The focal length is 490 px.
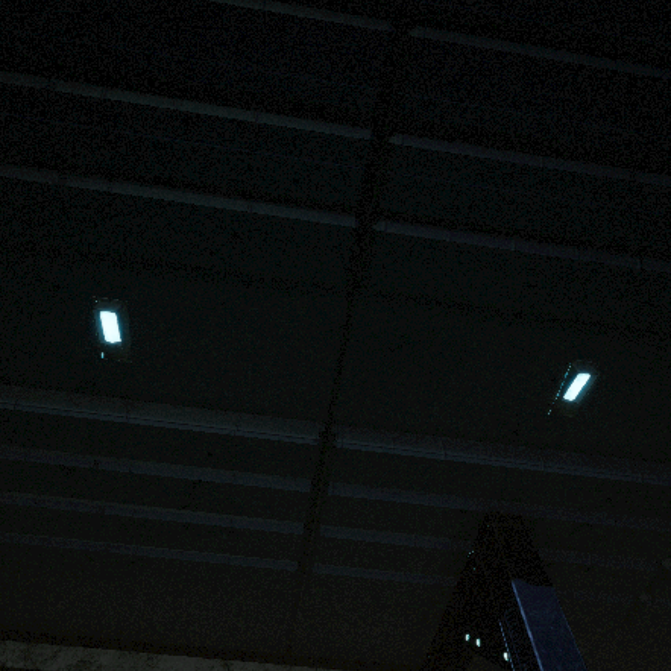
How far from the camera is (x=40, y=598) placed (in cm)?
903

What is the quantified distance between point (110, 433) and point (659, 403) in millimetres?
7695

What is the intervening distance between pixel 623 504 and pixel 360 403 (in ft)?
14.5

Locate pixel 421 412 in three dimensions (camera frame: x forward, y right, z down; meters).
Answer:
(6.89, 1.21, 1.09)

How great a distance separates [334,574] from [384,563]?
886 millimetres

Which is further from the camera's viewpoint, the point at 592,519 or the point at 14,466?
the point at 592,519

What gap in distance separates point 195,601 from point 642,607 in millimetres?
8119

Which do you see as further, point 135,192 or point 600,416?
point 600,416

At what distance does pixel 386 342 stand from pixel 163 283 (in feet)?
9.51

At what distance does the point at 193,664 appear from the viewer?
31.3ft

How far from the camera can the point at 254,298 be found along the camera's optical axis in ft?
19.8

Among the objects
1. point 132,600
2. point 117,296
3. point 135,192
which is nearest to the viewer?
point 135,192

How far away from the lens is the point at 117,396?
22.3 feet

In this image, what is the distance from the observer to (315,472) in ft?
23.7

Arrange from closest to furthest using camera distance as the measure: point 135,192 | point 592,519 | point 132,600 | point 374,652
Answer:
1. point 135,192
2. point 592,519
3. point 132,600
4. point 374,652

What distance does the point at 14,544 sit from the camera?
7976mm

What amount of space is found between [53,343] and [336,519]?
15.8 feet

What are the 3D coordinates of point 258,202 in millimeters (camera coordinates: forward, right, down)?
(5362, -853, -1470)

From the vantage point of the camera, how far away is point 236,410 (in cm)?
689

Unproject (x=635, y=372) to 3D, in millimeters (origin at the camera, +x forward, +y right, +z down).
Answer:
(6552, 4025, 501)

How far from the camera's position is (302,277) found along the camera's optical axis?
18.6ft

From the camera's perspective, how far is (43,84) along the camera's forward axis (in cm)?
474
